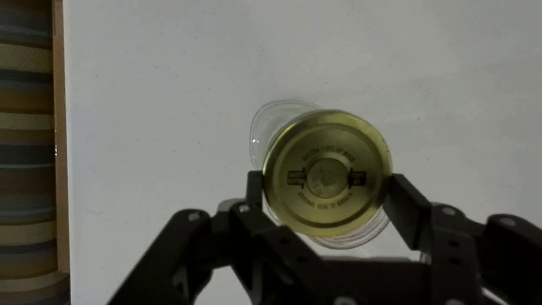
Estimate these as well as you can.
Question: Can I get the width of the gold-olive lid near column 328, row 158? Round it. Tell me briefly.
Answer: The gold-olive lid near column 328, row 158 is roughly 7 cm across.

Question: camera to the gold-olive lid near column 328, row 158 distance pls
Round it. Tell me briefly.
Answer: Looking through the camera, the gold-olive lid near column 328, row 158 is about 15 cm away.

